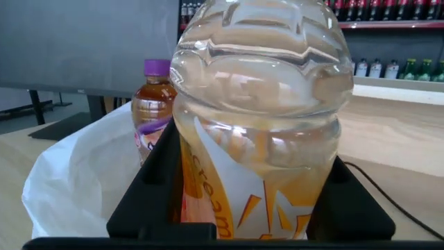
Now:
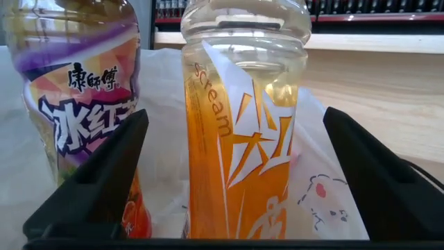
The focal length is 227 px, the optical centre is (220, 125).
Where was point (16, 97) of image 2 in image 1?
[115, 132]
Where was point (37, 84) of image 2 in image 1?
[147, 137]
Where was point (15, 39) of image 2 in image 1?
[138, 118]
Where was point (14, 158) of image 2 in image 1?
[109, 165]
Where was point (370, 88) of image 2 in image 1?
[340, 110]
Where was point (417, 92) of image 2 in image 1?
[373, 113]
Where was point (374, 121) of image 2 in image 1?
[344, 134]
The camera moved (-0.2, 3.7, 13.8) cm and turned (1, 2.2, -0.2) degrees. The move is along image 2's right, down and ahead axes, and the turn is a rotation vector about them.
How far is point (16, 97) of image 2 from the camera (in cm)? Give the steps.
In image 1: (115, 132)
Lens distortion: small
With the camera's turn undone = (115, 132) rotated by (-1, -2.2, 0.2) degrees = (104, 136)
Shift in x = 104 − 16 = 88 px
Pixels from centre = 104 − 220 = -116 px
Depth = (focal length × move right − pixels from centre × move ahead) / shift = (227 × (-0.2) − (-116) × 13.8) / 88 = (-45.4 − (-1600.8)) / 88 = 1555.4 / 88 = 17.7 cm
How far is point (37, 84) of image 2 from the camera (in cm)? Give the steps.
In image 1: (147, 137)
Lens distortion: small
With the camera's turn undone = (147, 137) rotated by (-1, -2.2, 0.2) degrees = (137, 141)
Shift in x = 137 − 37 = 100 px
Pixels from centre = 137 − 220 = -83 px
Depth = (focal length × move right − pixels from centre × move ahead) / shift = (227 × (-0.2) − (-83) × 13.8) / 100 = (-45.4 − (-1145.4)) / 100 = 1100 / 100 = 11.0 cm
